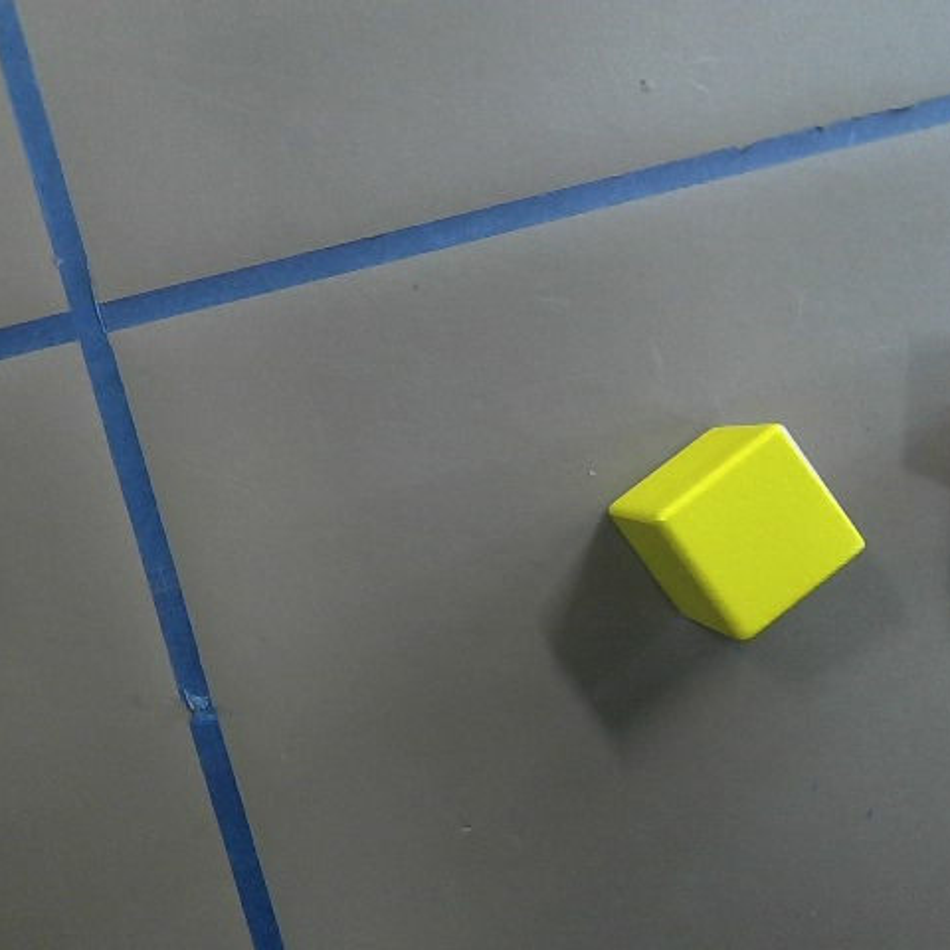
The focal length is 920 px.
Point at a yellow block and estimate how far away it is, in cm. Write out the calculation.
Pixel: (735, 525)
Edges: (681, 453), (795, 603)
Size in pixels = sqrt((795 - 681)**2 + (603 - 453)**2) = 188 px
True size ~ 6.1 cm
Distance = focal length * true size / size in pixels = 920 * 6.1 / 188 = 29.9 cm
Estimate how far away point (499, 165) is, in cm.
31.6
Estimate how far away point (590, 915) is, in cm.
32.9
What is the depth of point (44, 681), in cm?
30.5
